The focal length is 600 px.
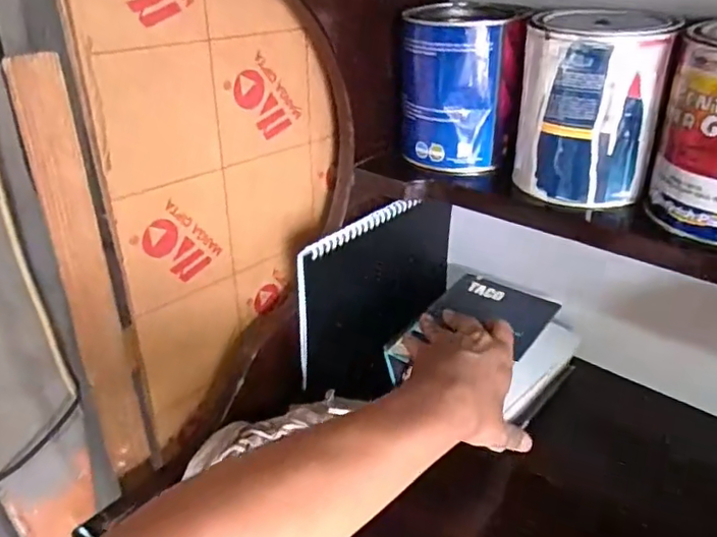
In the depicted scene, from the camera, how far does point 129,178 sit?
0.44m

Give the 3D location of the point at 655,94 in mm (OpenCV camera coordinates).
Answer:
(210, -123, 425)

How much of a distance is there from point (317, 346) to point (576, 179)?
0.27 metres

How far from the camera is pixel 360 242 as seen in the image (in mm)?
559

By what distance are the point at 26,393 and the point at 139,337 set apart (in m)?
0.22

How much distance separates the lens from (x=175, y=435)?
1.801 feet

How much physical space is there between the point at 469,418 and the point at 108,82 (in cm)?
34.7

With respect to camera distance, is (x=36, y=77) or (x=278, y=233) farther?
(x=278, y=233)

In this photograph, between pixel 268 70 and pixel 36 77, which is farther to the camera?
pixel 268 70

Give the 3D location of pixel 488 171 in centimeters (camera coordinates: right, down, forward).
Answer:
(11.6, -8.7, 53.6)

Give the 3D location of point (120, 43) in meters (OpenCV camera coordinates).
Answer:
(-0.159, -0.151, 0.401)

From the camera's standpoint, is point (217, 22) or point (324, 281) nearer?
point (217, 22)

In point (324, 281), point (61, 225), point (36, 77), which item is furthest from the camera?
point (324, 281)

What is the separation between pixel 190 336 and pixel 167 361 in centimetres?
2.9

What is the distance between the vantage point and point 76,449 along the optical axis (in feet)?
2.18

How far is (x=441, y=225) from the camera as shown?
66.1 centimetres

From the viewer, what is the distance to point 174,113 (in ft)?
1.47

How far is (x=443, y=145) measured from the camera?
0.53 metres

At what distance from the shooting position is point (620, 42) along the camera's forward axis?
40.6 centimetres

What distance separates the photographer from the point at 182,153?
1.530 feet

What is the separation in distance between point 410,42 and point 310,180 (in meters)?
0.16

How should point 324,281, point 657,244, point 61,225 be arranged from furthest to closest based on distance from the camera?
point 324,281
point 657,244
point 61,225

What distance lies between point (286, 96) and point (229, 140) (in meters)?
0.07
